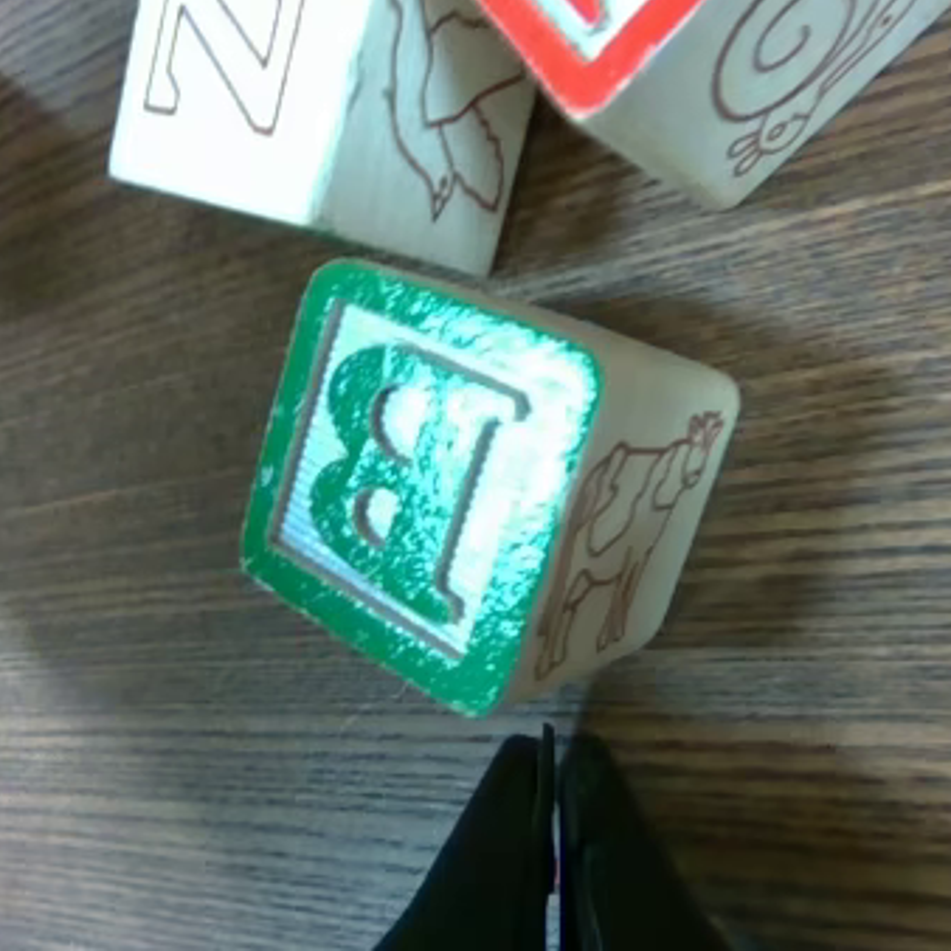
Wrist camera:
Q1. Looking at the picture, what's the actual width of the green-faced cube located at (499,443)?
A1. 4.0 centimeters

